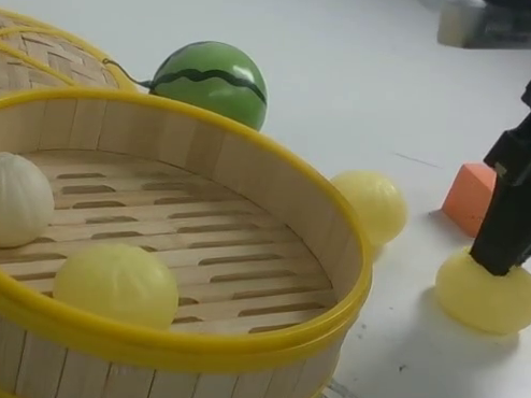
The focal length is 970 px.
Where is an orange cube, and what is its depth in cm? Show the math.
Position in the image: (470, 193)
Opposite edges: (457, 225), (483, 164)
Apparent size = sqrt((483 - 457)**2 + (225 - 164)**2) = 66 px
Physical size ~ 4.2 cm
Distance from the camera = focal length * physical size / apparent size = 970 * 4.2 / 66 = 61.7 cm
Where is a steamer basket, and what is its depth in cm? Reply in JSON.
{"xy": [178, 185], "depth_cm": 53.5}
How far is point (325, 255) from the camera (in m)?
0.498
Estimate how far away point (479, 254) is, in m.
0.526
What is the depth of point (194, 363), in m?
0.378
